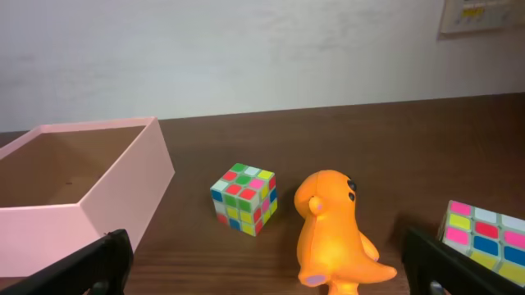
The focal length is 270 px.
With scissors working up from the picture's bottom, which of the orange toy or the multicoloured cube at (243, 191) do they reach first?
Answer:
the orange toy
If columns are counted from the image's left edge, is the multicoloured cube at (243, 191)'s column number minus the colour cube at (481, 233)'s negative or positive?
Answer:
negative
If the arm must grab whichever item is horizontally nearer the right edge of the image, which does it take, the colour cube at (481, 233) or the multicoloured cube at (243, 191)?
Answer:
the colour cube
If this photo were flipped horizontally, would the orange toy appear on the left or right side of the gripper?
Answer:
left
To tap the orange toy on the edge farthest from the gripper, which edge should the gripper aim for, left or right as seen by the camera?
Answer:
right
